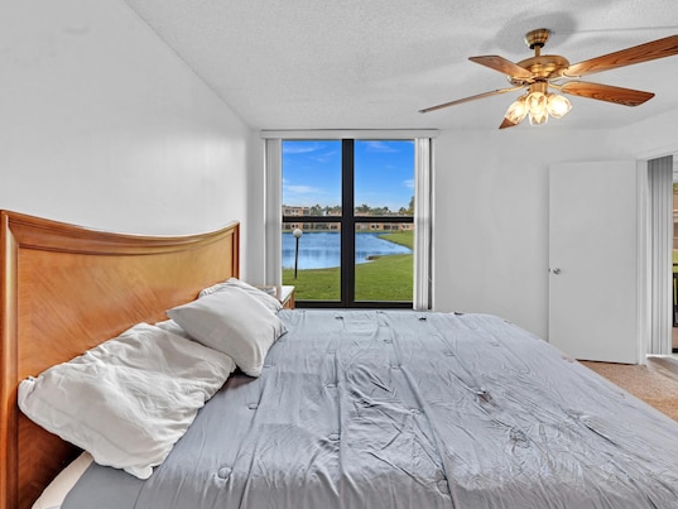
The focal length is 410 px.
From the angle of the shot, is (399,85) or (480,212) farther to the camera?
(480,212)

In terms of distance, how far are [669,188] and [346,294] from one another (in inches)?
132

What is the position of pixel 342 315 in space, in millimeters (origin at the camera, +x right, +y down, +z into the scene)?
(25, 406, 2734)

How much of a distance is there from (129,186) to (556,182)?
147 inches

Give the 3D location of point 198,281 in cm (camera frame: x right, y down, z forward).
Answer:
(-85, 16, 248)

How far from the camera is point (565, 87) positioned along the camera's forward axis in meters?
2.10

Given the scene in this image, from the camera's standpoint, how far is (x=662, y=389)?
10.8 feet

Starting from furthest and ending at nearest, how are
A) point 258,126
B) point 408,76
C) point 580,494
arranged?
1. point 258,126
2. point 408,76
3. point 580,494

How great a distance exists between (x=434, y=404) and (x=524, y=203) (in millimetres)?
3207

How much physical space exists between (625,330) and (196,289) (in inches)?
152

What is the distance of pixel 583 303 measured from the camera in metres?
3.92

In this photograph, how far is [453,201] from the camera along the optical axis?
13.3ft

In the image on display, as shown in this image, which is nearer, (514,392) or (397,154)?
(514,392)

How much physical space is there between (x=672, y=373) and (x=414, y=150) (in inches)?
122

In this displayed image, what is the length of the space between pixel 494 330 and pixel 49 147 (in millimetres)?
2235

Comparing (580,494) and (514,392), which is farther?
(514,392)

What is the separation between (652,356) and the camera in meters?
4.10

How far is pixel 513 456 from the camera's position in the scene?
1079mm

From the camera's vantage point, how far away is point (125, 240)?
64.0 inches

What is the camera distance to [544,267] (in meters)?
4.05

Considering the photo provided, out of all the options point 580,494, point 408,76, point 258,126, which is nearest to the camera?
point 580,494

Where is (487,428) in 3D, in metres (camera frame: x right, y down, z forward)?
(0.45, 0.53, 1.23)

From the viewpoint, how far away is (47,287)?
1.21 m
